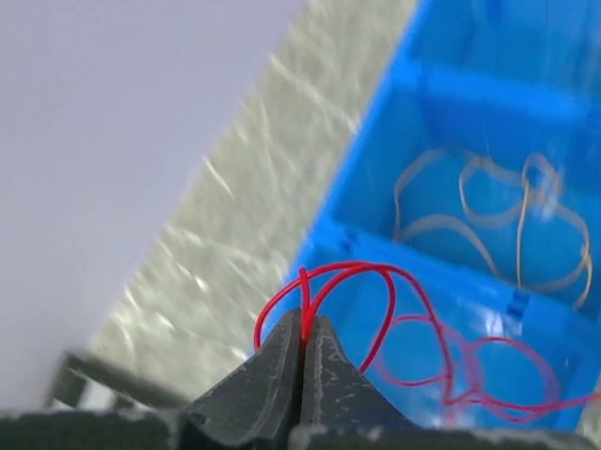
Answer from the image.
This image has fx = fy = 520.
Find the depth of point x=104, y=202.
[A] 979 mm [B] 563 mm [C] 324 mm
B
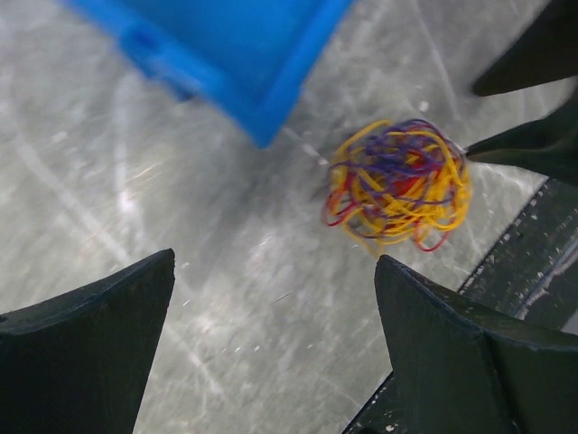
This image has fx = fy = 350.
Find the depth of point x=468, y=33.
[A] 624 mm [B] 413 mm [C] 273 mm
C
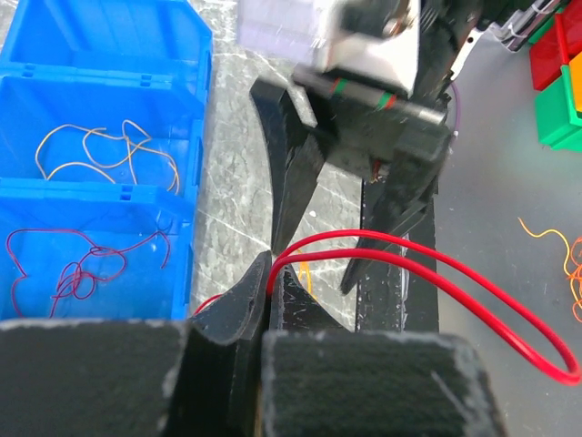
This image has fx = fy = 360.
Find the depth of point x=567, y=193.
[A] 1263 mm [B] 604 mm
B
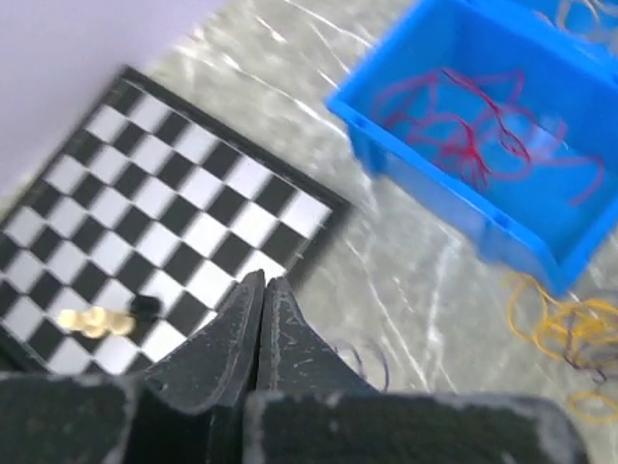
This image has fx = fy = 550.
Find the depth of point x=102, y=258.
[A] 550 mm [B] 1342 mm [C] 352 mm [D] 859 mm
A
